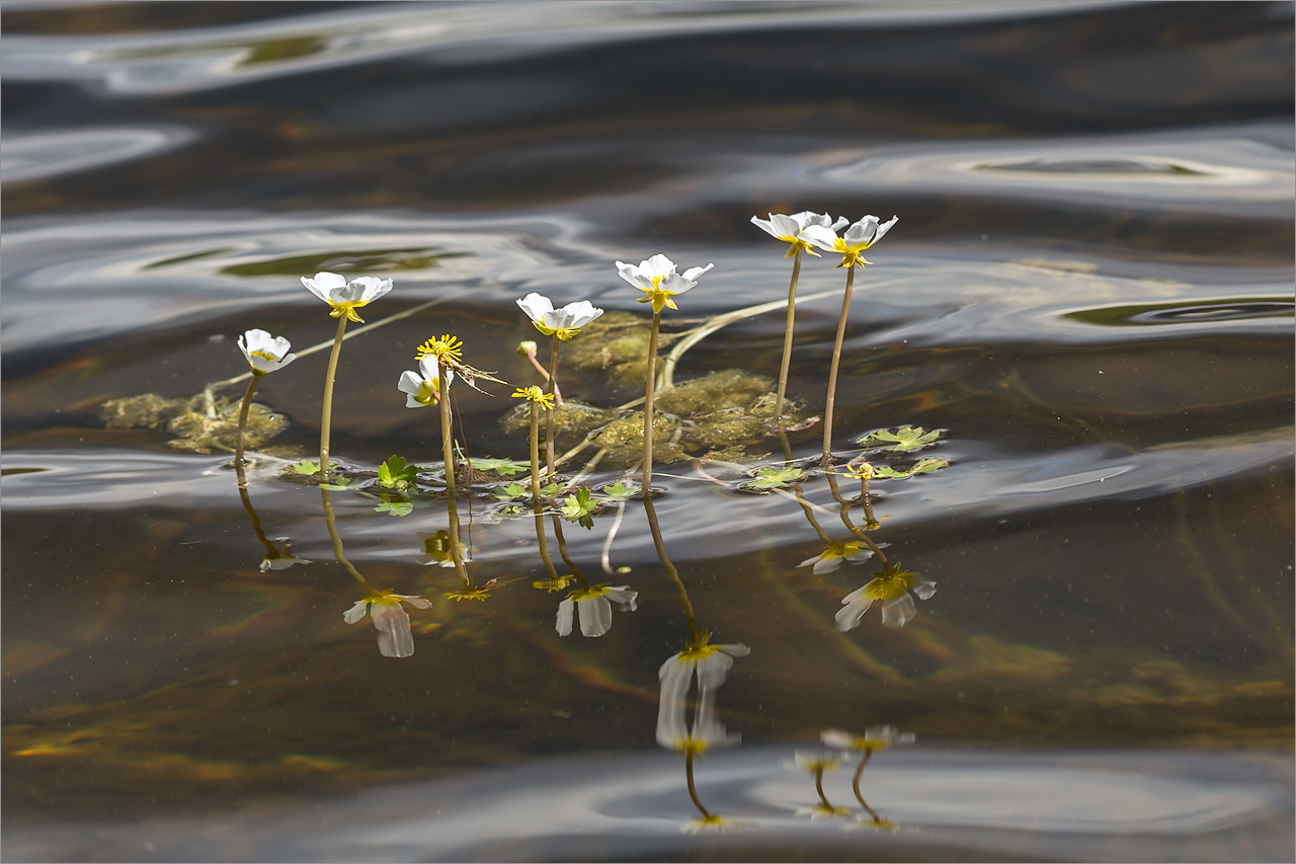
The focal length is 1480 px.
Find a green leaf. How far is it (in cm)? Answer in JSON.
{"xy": [902, 439], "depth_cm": 33.6}
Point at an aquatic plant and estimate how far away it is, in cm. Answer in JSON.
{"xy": [849, 262], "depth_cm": 30.4}
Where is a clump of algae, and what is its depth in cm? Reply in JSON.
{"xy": [192, 421], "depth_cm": 38.0}
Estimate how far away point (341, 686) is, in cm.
27.6
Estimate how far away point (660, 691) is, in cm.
27.0
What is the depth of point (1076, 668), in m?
0.271
